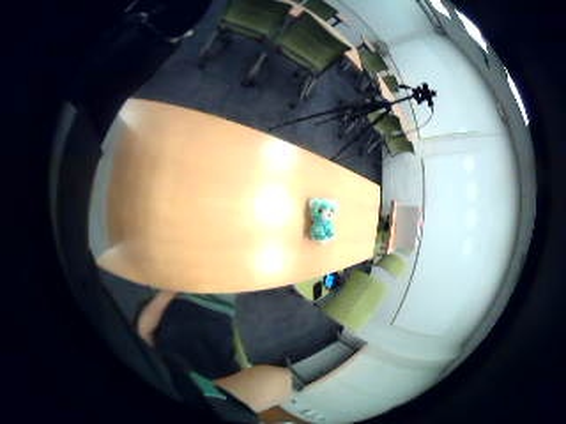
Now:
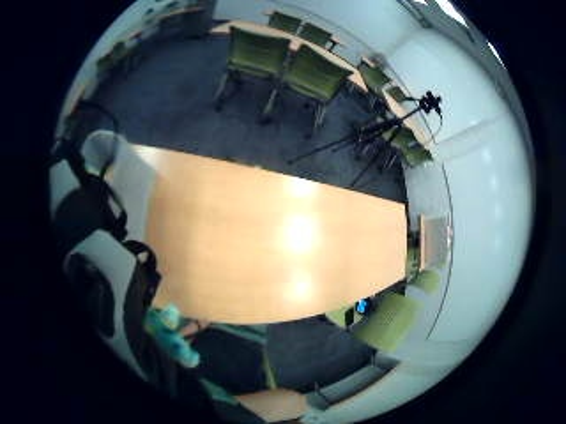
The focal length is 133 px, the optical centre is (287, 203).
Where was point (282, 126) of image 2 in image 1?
[266, 92]
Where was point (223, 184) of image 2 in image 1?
[190, 136]
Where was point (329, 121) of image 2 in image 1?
[317, 94]
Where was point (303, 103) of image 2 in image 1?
[292, 71]
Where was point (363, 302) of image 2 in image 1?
[331, 277]
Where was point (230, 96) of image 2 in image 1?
[216, 54]
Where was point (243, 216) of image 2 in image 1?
[209, 173]
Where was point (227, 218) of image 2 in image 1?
[191, 174]
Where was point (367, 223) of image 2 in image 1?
[342, 197]
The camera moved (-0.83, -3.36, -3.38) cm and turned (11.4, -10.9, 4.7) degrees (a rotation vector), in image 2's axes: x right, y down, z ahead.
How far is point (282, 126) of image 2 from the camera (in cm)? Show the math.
Match in image 1: (266, 92)
Lens distortion: too large to triangulate
Depth by eye ≈ 132.4 cm
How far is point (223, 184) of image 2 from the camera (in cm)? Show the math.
Match in image 1: (190, 136)
Lens distortion: too large to triangulate
Depth by eye ≈ 34.2 cm
